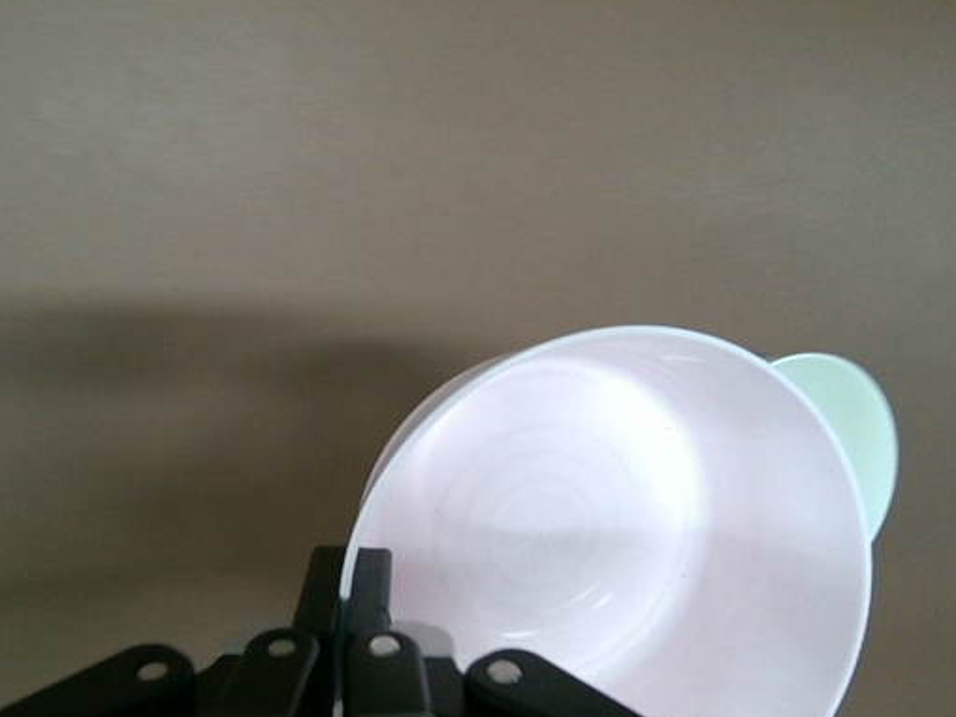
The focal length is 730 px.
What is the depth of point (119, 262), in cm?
26.7
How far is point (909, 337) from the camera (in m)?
0.390
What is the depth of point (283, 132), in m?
0.278
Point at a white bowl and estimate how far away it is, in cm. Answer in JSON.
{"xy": [618, 503], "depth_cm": 19.8}
